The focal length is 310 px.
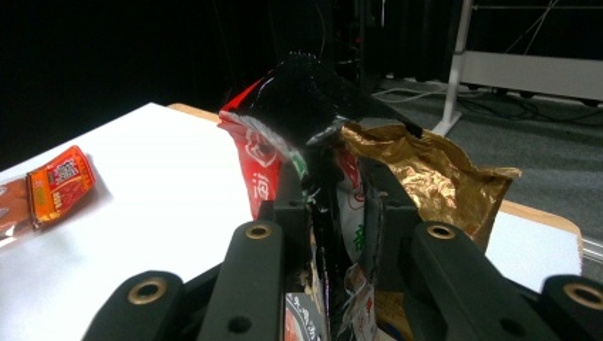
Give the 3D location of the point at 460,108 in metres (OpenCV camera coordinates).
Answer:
(0.920, -0.354, 1.778)

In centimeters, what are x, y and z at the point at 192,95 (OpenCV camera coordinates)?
(-56.0, -38.4, 160.0)

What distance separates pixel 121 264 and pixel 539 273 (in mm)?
426

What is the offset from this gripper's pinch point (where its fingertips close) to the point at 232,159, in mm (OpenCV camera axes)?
(-118, -23, 382)

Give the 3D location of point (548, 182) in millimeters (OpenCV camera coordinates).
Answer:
(1008, 52, 1250)

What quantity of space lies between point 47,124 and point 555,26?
2132mm

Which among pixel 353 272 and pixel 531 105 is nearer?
pixel 353 272

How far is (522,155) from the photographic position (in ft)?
4.594

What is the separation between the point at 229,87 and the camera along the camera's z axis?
1.688 meters

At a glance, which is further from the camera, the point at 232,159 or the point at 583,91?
the point at 583,91

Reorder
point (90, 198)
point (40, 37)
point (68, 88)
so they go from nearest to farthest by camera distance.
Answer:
point (90, 198) < point (40, 37) < point (68, 88)

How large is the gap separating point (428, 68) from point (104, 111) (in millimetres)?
1888

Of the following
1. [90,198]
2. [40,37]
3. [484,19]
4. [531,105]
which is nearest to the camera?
[90,198]

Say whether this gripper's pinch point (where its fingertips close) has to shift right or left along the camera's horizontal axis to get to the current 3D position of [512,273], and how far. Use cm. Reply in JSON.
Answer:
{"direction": "right", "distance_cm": 18.6}

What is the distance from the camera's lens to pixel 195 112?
26.73 inches

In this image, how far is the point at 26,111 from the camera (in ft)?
3.478

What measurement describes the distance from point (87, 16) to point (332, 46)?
1014 millimetres

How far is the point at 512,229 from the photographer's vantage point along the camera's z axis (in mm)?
321

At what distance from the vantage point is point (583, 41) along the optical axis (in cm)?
135.9

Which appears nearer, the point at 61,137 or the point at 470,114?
the point at 61,137

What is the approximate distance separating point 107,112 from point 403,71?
5.939 ft

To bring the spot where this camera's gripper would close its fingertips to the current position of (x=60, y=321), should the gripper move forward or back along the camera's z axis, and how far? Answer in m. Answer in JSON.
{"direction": "forward", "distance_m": 0.188}

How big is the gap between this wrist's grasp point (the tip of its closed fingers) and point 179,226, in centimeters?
32.4

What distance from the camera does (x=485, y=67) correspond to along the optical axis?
1417mm

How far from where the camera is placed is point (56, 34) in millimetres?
1071

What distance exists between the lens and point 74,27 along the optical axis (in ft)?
3.628

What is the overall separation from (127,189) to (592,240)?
135.3cm
